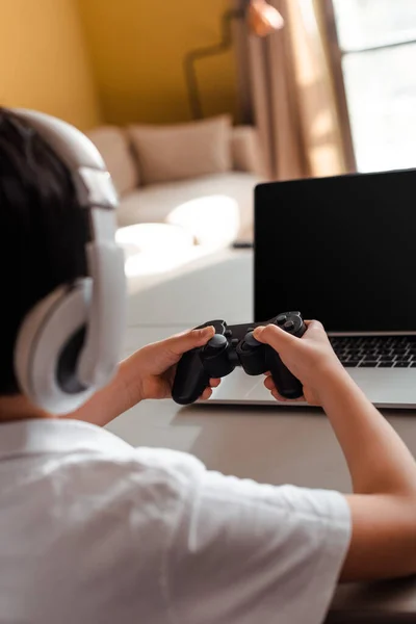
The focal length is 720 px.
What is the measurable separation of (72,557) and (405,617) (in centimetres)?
25

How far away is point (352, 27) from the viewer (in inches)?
164

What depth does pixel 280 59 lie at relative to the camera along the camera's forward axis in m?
4.14

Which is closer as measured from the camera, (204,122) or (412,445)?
(412,445)

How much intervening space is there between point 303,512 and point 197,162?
3.87m

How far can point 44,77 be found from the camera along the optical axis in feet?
14.0

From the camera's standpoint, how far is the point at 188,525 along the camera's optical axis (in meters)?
0.49

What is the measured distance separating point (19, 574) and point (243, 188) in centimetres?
352

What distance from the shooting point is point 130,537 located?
1.58 feet

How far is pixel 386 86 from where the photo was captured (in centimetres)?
420

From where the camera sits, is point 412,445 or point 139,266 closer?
point 412,445

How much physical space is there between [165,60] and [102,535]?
4457mm

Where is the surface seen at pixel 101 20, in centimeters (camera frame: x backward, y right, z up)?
(-464, -69, 189)

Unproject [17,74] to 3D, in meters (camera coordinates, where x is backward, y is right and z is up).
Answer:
(-4.04, -1.07, 1.34)

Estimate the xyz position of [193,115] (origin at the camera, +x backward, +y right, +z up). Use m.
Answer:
(-4.64, -0.09, 1.27)

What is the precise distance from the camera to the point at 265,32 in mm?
3682

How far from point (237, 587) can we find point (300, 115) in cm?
397

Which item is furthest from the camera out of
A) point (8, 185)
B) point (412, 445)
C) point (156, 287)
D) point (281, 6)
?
point (281, 6)

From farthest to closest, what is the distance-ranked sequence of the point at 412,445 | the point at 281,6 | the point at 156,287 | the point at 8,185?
the point at 281,6
the point at 156,287
the point at 412,445
the point at 8,185

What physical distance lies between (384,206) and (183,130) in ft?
10.9

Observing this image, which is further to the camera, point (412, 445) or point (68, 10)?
point (68, 10)

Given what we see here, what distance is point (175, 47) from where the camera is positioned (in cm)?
452

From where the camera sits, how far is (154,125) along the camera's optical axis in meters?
4.75
